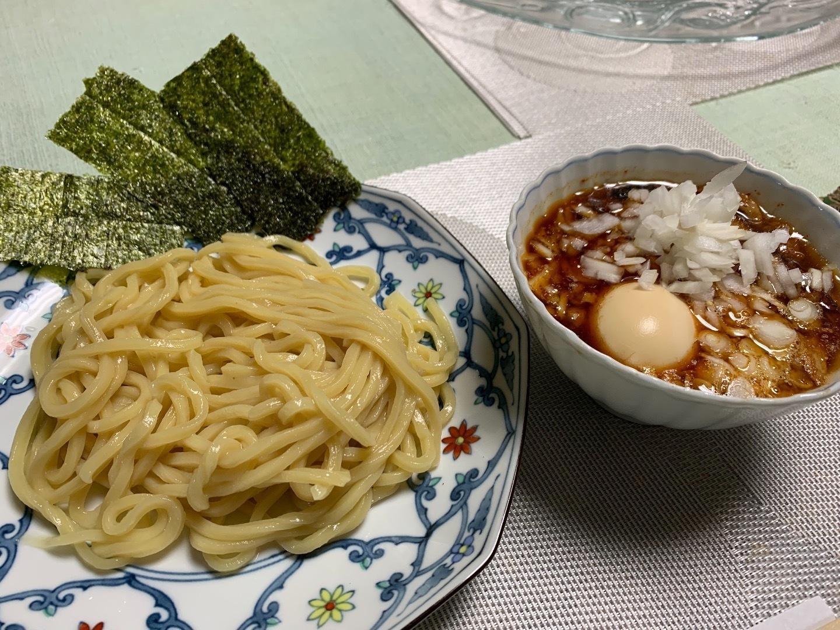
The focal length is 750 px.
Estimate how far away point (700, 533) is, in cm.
26.9
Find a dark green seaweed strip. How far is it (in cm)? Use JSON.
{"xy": [148, 171], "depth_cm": 34.6}
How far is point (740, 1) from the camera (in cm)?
47.7
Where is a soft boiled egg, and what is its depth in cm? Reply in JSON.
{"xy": [645, 326], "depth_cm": 26.8}
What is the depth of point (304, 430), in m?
0.265
